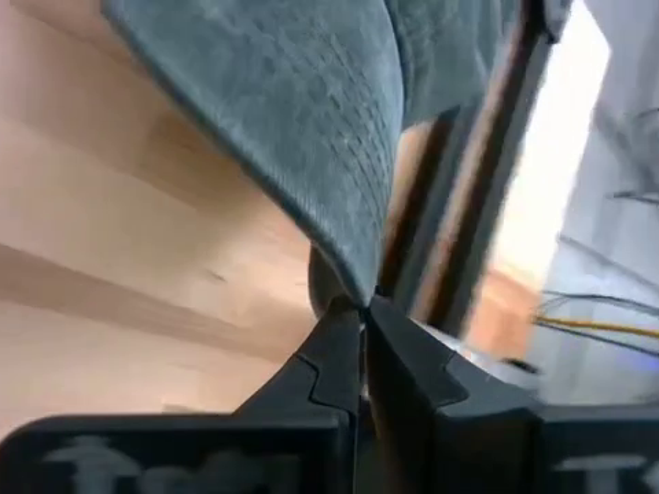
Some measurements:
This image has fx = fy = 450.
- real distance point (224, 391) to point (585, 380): 266 cm
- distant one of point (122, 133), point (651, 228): point (651, 228)
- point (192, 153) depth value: 20 cm
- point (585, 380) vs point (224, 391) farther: point (585, 380)
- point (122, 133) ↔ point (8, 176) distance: 4 cm
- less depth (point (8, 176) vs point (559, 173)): point (8, 176)
